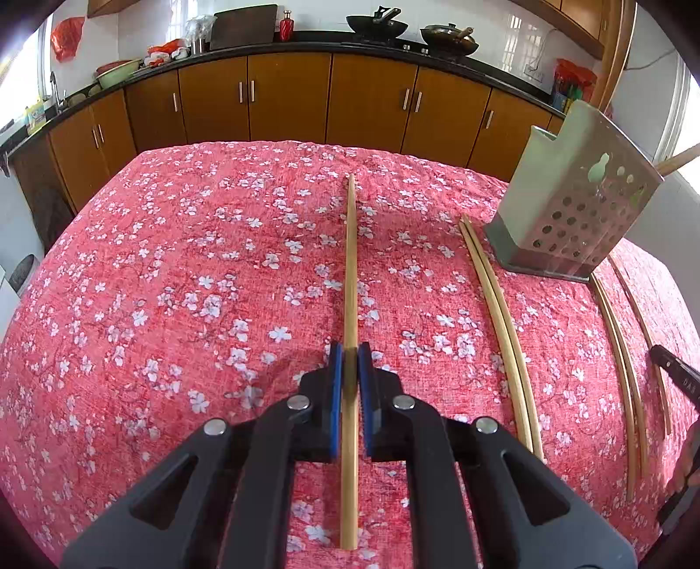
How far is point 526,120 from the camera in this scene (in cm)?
98.4

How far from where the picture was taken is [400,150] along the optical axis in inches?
48.03

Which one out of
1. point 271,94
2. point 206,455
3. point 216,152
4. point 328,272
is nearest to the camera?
point 206,455

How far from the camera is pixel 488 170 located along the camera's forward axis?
1.263 meters

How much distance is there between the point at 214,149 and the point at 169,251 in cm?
17.6

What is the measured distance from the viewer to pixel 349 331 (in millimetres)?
136

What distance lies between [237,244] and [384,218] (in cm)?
11.3

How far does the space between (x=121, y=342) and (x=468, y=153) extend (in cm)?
151.5

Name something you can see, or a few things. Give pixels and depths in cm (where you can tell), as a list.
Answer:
- grey perforated utensil holder [578,219]
- long bamboo chopstick [350,263]: 16.8 cm

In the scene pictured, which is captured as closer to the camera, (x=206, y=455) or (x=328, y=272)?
(x=206, y=455)

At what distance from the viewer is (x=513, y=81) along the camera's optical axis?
119.2cm

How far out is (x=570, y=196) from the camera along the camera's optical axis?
12.9cm

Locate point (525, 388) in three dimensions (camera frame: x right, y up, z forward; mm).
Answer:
(100, -58, 121)

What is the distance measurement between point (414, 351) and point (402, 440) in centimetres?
7.3

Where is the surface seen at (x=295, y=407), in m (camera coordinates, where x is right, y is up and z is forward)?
(-0.016, -0.037, 0.074)

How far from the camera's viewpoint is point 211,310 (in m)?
0.137

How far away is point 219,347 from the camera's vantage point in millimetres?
125

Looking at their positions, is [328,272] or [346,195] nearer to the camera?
[328,272]
